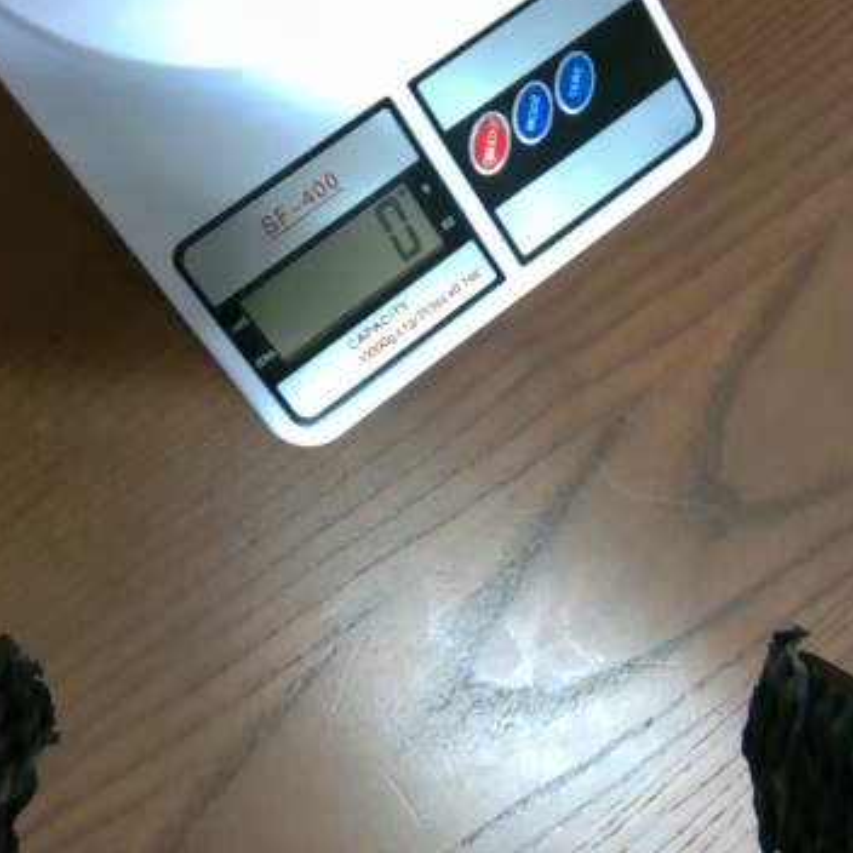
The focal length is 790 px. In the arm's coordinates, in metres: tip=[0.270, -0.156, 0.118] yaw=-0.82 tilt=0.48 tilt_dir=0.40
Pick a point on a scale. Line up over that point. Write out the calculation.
Scale: at (357, 149)
Where the gripper would land: (320, 534)
Gap right in the picture ~ 0.006 m
Gap up in the picture ~ 0.099 m
Picture right, in the arm's axes = (cos(yaw), sin(yaw)) = (cos(-0.82), sin(-0.82)) = (0.682, -0.731)
Picture up, in the arm's axes = (-sin(yaw), cos(yaw)) = (0.731, 0.682)
Move = gap right * picture right + gap up * picture up = 0.006 * (0.682, -0.731) + 0.099 * (0.731, 0.682) = (0.076, 0.063) m
New position = tip + move = (0.270, -0.156) + (0.076, 0.063) = (0.346, -0.093) m
Distance to move = sqrt(0.076**2 + 0.063**2) = 0.099 m
Lined up before moving (within 0.02 m)? 0.099 >= 0.02, so no
